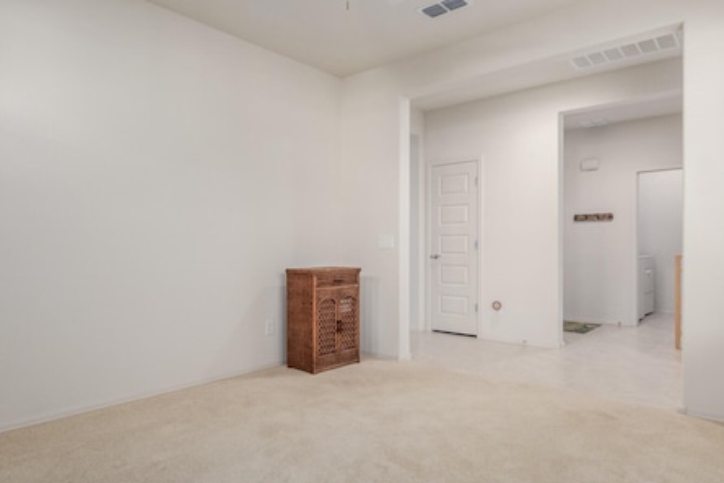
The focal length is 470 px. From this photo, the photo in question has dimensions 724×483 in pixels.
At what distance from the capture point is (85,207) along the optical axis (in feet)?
9.65

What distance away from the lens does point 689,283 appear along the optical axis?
301 cm

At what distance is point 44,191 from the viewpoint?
2.76 meters

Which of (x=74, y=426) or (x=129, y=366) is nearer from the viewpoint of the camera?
(x=74, y=426)

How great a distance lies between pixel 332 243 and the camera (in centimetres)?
474

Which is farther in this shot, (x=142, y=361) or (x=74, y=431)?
(x=142, y=361)

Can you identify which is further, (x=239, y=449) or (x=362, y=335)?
(x=362, y=335)

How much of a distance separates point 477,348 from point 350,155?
7.86ft

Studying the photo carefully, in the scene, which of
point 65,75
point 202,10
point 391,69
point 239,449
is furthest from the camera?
point 391,69

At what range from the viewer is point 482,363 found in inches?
170

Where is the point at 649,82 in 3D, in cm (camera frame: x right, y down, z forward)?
(276, -153, 478)

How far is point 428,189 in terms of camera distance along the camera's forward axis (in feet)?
20.1

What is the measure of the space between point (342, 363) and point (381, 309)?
688mm

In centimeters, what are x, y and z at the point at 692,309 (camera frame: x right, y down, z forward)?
(200, 42, 299)

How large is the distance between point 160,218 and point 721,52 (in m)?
3.71

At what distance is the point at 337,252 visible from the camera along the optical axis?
4792 mm

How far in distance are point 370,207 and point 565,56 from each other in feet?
6.61

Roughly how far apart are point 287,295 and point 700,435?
2.97 metres

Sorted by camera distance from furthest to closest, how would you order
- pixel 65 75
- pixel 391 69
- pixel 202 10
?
pixel 391 69 → pixel 202 10 → pixel 65 75

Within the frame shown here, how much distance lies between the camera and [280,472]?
2.12 meters

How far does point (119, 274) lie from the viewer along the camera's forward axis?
309 cm

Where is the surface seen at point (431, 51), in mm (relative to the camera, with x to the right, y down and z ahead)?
(596, -1651, 4225)

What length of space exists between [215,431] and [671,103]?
6.04m
